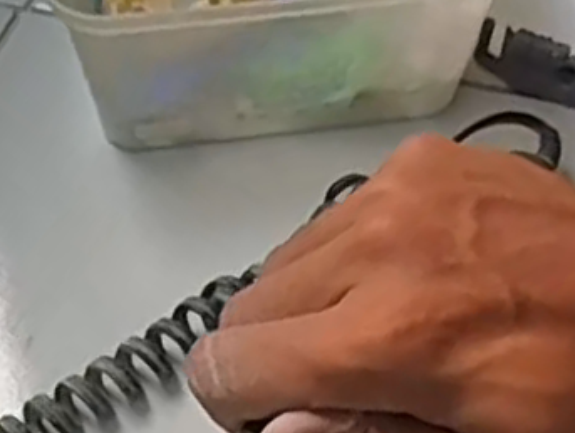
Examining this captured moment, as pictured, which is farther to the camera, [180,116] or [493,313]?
[180,116]

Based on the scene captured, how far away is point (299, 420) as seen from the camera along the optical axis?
27.4cm

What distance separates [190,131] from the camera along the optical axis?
39.5 cm

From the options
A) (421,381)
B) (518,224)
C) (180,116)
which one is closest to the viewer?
(421,381)

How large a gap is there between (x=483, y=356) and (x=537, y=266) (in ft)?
0.104

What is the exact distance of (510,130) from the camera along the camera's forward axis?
15.47 inches

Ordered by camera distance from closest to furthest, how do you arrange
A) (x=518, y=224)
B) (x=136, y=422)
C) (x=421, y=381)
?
(x=421, y=381) < (x=518, y=224) < (x=136, y=422)

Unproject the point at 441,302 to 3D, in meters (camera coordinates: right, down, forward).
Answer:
(0.038, 0.021, 0.274)

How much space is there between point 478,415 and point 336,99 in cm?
16.0

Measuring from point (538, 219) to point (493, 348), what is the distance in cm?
4.5

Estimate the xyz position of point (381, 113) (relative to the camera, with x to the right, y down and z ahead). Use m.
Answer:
(0.035, -0.038, 0.404)

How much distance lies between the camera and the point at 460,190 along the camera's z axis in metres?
0.301

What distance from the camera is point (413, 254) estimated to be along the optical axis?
28.0 cm

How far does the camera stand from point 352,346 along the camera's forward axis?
0.268 m

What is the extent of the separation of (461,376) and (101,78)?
0.181m

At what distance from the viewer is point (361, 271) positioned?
0.924ft

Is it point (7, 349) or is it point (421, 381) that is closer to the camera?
point (421, 381)

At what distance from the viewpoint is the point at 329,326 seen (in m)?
0.274

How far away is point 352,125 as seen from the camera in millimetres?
404

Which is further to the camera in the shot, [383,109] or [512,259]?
[383,109]

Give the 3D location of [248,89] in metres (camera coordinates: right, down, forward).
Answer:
(-0.014, -0.045, 0.390)

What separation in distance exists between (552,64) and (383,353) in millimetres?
193

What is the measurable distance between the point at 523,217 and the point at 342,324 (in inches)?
2.45
